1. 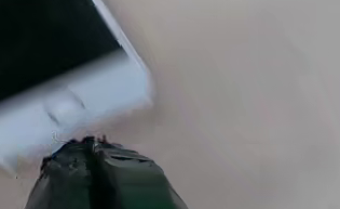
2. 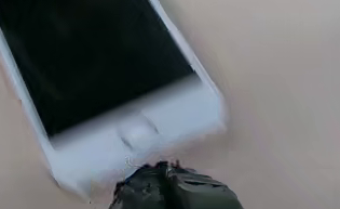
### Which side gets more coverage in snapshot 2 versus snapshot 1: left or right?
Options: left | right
left

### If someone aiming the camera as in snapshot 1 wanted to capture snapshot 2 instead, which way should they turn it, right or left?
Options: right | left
left

